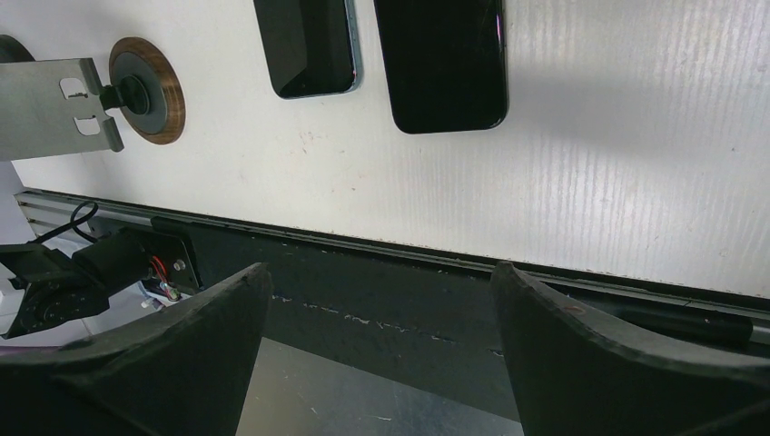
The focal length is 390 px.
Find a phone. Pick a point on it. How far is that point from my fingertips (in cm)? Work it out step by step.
Where the fingertips would meet: at (382, 268), depth ≈ 14.9 cm
Phone: at (442, 43), depth ≈ 21.9 cm
Forward = object depth - fingertip depth = 21.9 - 14.9 = 7.0 cm
Right of the fingertips ≈ 3.3 cm
Down from the fingertips ≈ -11.8 cm
Straight-line distance = √(forward² + right² + down²) = √(7.0² + 3.3² + (-11.8)²) = 14.1 cm
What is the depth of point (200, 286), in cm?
45.7
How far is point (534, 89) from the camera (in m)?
0.21
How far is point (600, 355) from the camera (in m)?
0.07
